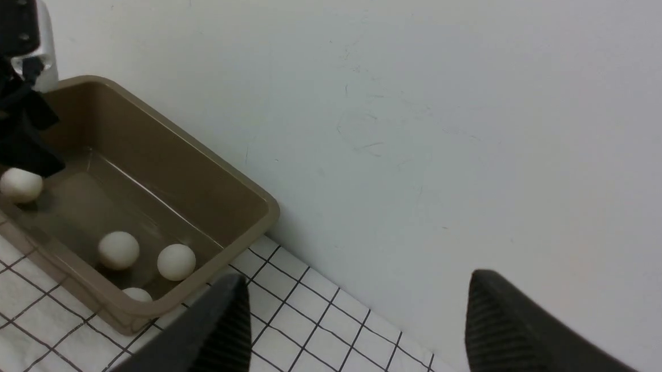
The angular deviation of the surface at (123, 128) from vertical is 4 degrees.
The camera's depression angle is 34 degrees.
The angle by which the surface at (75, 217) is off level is 2 degrees.
